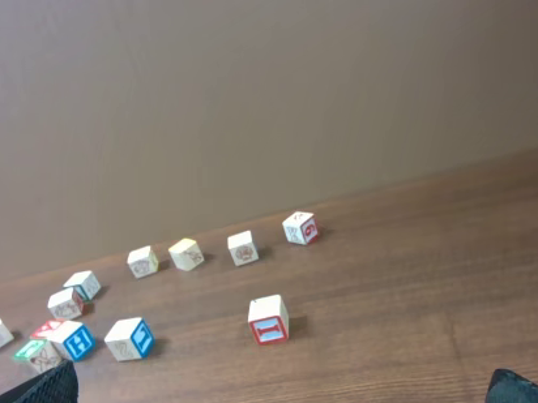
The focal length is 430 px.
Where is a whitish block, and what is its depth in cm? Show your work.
Position in the image: (131, 339)
Edges: (109, 350), (149, 330)
Size in pixels = √((149 - 109)² + (350 - 330)²) = 45 px
Real size ≈ 4.2 cm
Depth = focal length × real size / size in pixels = 430 × 4.2 / 45 = 40.1 cm
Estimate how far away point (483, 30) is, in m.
0.51
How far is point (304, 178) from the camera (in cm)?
61.0
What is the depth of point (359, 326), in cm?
36.9
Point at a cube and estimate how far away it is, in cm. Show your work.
Position in the image: (267, 308)
Edges: (264, 298), (273, 342)
Size in pixels = √((273 - 264)² + (342 - 298)²) = 45 px
Real size ≈ 4.0 cm
Depth = focal length × real size / size in pixels = 430 × 4.0 / 45 = 38.2 cm
